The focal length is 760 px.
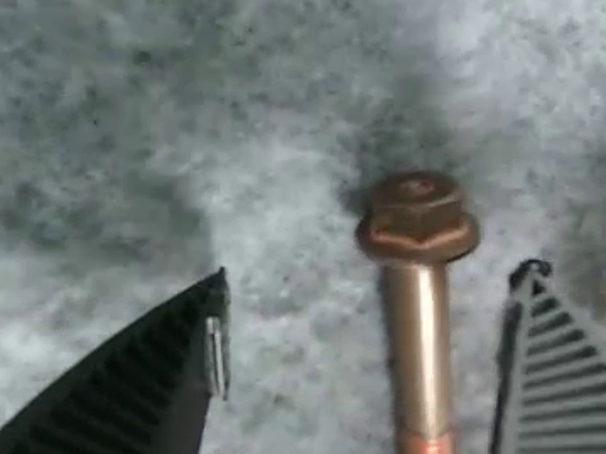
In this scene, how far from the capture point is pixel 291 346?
5.38 inches

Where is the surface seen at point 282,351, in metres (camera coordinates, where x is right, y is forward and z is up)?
(-0.004, 0.136, -0.022)

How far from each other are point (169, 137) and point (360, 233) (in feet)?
0.117

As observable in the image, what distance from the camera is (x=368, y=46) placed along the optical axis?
12.5cm

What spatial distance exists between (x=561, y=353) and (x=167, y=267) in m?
0.061

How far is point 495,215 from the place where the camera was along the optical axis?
142 millimetres

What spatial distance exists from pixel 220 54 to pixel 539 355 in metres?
0.064

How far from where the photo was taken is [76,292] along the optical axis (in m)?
0.121

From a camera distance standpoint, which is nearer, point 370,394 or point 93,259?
point 93,259

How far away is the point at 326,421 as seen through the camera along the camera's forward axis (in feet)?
0.470

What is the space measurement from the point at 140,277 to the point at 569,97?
83 millimetres

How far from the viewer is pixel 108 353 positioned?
10.7cm

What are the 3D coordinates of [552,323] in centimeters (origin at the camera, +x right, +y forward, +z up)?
(3.5, 11.0, -1.3)

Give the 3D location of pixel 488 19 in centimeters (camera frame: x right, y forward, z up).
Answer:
(3.2, 13.0, 3.5)

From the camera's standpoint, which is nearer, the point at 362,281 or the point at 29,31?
the point at 29,31

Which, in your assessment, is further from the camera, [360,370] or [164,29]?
[360,370]

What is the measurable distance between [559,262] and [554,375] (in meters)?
0.052

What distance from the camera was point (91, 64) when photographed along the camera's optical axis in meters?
0.112

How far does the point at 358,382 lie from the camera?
14.3cm

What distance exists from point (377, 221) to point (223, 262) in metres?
0.026

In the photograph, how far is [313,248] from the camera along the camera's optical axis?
0.434ft
